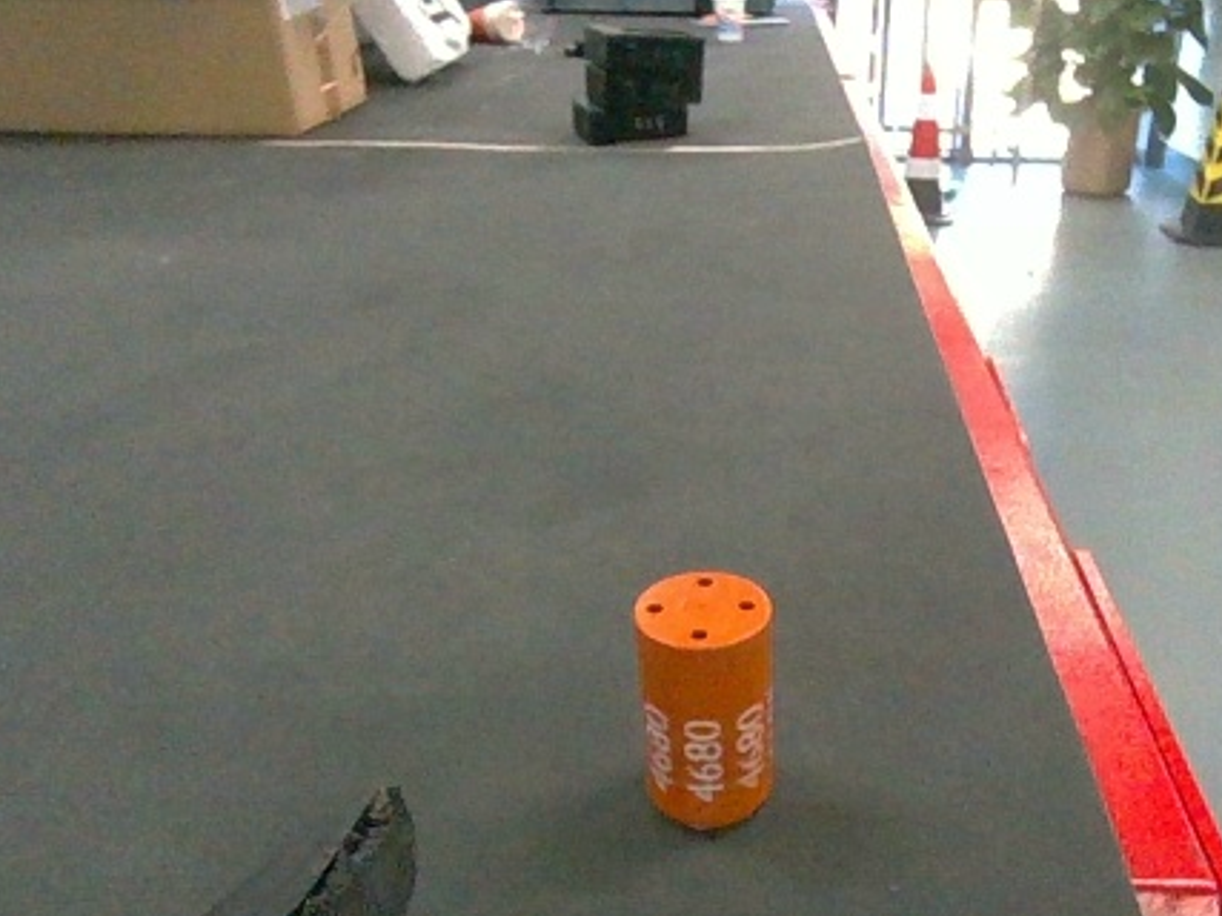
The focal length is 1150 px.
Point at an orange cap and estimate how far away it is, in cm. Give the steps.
Position in the image: (702, 697)
Edge pixels: (704, 571), (704, 831)
Span in the image = 831 - 571 = 260 px
Real span ≈ 8.9 cm
Depth = focal length * real span / span in the image = 1150 * 8.9 / 260 = 39.4 cm
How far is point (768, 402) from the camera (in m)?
0.735
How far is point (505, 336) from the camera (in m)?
0.835
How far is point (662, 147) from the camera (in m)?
1.425
